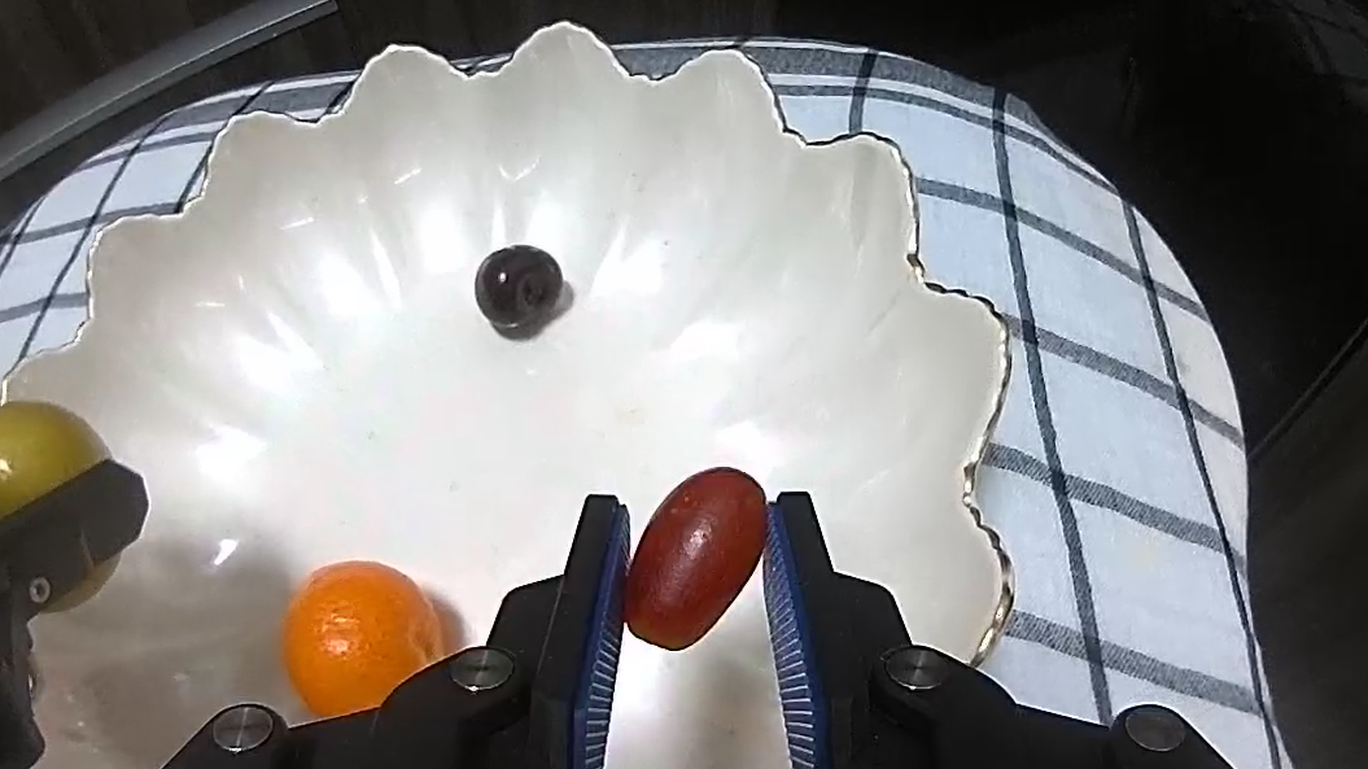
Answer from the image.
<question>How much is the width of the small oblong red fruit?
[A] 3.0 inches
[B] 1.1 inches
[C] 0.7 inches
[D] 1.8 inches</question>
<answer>C</answer>
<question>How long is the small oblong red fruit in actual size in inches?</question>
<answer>1.2 inches</answer>
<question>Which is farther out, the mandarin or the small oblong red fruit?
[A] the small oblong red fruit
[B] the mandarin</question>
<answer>B</answer>
